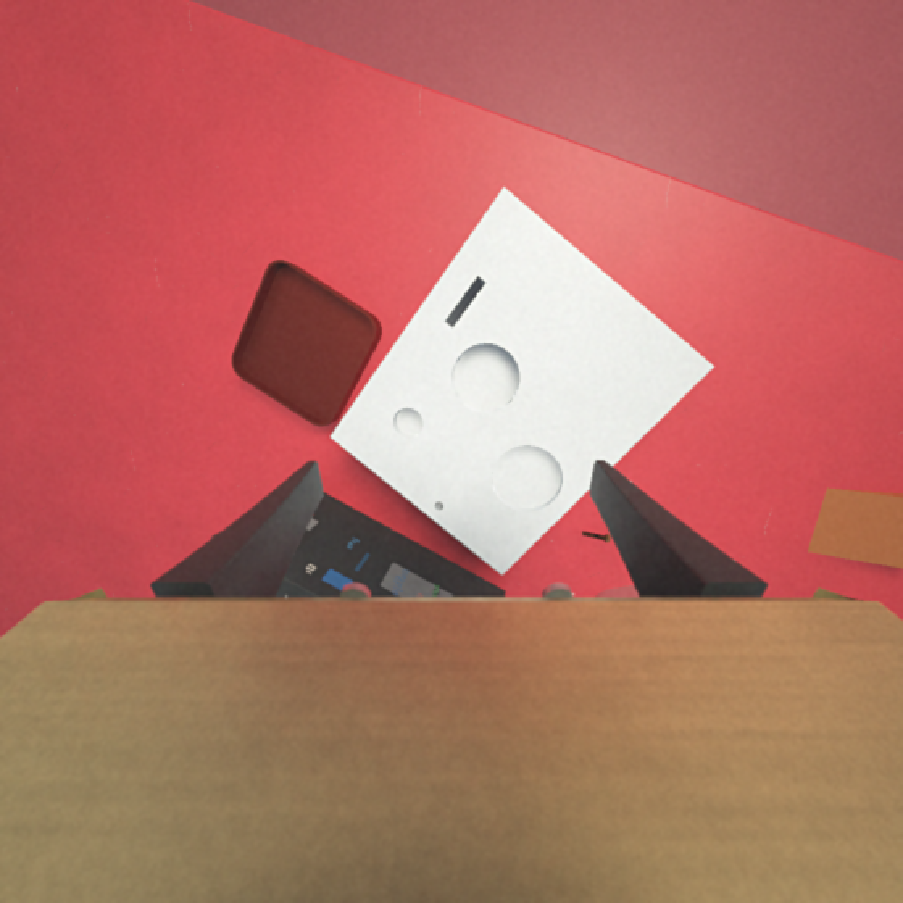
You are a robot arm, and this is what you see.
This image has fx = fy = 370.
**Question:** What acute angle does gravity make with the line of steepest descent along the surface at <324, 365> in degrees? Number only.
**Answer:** 90

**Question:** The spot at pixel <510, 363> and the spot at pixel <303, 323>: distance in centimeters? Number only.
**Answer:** 16

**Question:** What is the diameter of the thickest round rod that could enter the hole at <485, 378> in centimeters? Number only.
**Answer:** 4

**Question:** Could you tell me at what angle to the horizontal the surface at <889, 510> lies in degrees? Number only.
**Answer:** 13

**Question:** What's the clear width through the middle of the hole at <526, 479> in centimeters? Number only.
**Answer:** 4

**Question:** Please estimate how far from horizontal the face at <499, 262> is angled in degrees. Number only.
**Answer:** 0

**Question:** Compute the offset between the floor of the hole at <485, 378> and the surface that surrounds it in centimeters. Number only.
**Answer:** 1

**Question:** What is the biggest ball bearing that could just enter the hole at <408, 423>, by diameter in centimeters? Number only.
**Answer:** 2

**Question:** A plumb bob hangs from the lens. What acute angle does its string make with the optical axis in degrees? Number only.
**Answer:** 17

